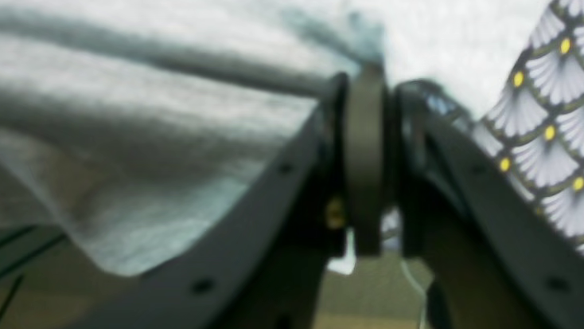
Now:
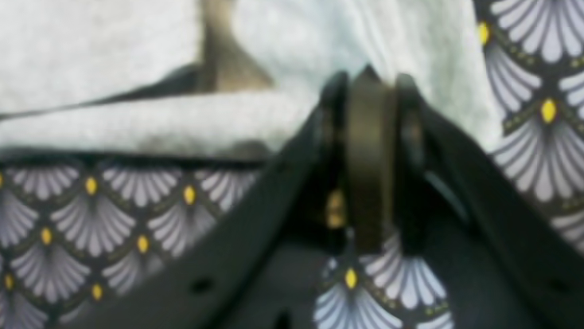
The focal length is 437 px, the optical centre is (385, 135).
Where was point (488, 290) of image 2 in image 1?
on the gripper
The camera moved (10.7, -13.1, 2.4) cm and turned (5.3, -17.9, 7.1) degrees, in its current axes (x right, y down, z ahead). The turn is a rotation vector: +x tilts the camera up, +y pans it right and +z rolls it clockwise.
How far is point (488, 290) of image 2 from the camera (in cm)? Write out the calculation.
In image 1: it moves with the camera, so can't triangulate
Estimated depth ≈ 6.8 cm
